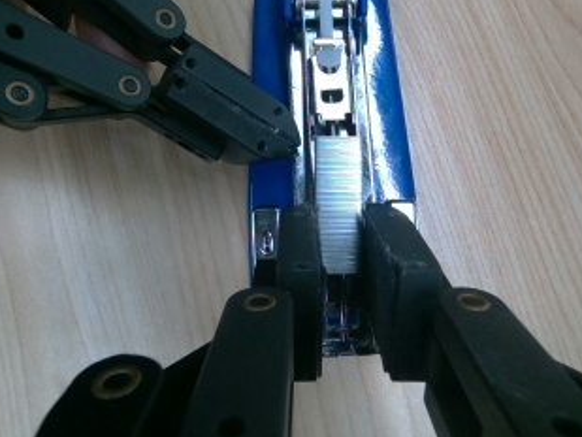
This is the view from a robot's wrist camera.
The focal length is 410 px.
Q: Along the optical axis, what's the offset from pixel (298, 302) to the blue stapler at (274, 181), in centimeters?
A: 6.6 centimetres farther.
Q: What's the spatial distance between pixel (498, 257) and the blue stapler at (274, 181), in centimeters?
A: Just about 8.4 centimetres.
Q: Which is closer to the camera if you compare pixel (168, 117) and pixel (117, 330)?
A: Pixel (168, 117) is closer to the camera.
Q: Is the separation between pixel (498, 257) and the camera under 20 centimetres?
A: yes
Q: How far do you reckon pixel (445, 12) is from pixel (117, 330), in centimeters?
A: It comes to 16.9 centimetres.
